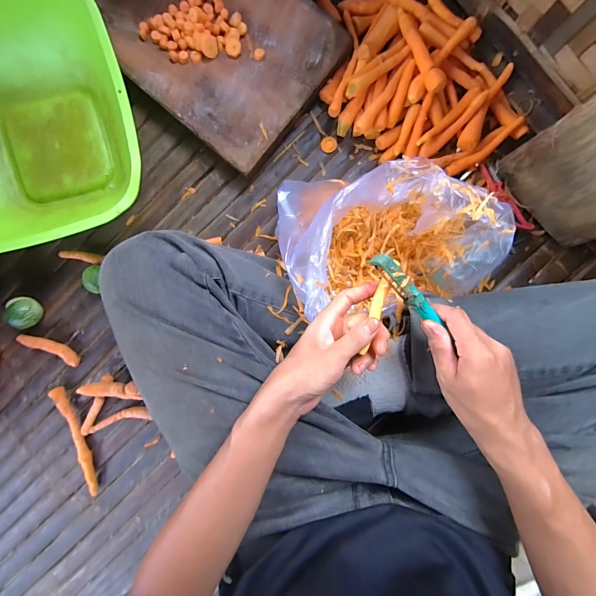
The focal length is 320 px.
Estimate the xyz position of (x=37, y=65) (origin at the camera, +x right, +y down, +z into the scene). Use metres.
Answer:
(-0.351, -0.315, 0.436)

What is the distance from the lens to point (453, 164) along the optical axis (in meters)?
0.448

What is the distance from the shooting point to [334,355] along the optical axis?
0.288 metres

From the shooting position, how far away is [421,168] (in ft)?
1.054

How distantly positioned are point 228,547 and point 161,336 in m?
0.214

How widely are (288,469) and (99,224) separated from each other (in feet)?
1.152

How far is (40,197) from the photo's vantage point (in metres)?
0.466

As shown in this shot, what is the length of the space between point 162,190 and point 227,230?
0.111 meters

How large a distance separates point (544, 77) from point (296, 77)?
319 mm

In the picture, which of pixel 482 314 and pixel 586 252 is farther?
pixel 586 252

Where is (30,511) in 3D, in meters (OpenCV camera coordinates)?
(-0.430, 0.342, 0.518)

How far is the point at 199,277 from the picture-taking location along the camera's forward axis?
0.331m

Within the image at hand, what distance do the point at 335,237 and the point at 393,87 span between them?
21.0cm

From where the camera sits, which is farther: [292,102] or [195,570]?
[292,102]

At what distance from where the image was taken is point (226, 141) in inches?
16.75

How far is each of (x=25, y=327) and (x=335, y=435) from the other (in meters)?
0.452

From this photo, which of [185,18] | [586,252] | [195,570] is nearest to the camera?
[195,570]

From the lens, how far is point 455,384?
302 millimetres

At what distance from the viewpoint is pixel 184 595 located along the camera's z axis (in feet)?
0.961

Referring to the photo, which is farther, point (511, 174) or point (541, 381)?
point (511, 174)

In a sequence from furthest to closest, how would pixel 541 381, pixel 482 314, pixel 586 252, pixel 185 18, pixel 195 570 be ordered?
pixel 586 252
pixel 185 18
pixel 482 314
pixel 541 381
pixel 195 570

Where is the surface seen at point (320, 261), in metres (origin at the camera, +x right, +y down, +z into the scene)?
(0.022, -0.036, 0.315)

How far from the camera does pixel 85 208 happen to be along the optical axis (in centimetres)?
46.8
